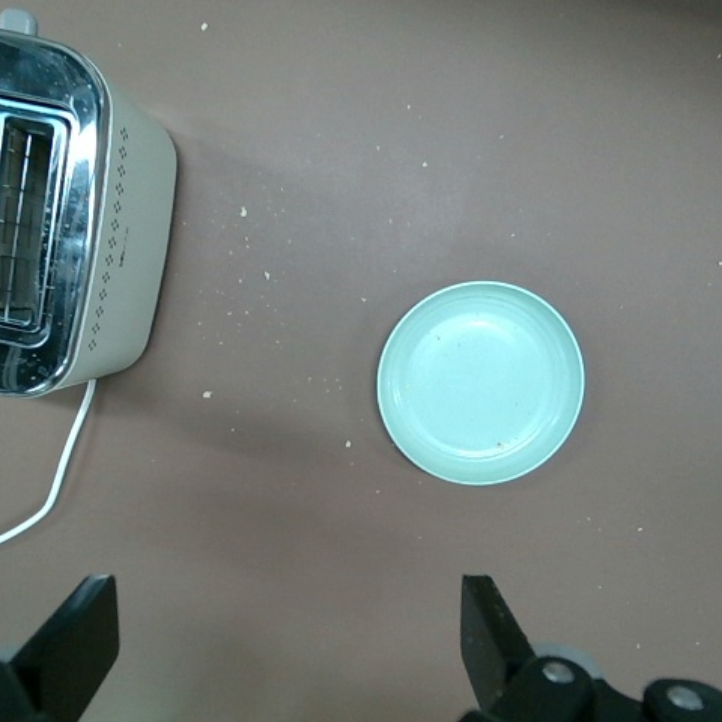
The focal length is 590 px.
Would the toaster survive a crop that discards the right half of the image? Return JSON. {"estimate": "yes"}
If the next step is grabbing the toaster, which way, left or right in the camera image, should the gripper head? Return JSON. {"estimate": "left"}
